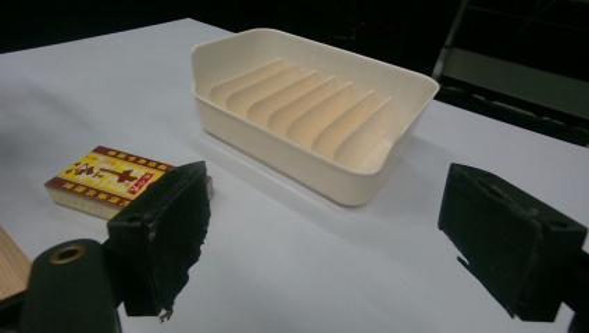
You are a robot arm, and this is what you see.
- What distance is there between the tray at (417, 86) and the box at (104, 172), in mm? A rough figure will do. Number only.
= 308
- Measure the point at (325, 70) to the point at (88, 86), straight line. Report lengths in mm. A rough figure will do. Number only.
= 327
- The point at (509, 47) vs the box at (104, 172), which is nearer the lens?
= box at (104, 172)
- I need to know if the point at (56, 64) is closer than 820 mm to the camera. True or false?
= True
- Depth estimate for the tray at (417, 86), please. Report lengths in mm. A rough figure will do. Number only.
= 313
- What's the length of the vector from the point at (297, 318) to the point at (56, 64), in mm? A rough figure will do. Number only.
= 516
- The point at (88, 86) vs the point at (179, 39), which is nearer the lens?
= point at (88, 86)
